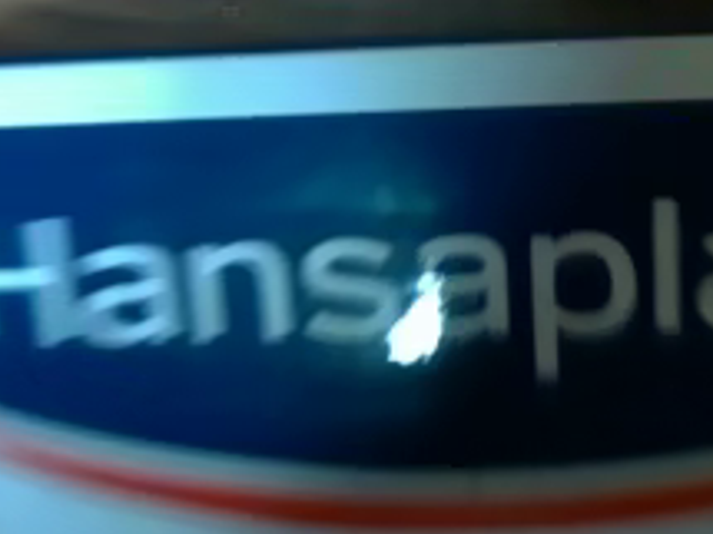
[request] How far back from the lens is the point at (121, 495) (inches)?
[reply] about 2.9 inches
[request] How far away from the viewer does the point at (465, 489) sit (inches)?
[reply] about 2.7 inches
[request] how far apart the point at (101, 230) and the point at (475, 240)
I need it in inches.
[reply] about 0.9 inches
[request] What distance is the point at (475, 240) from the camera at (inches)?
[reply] about 2.5 inches
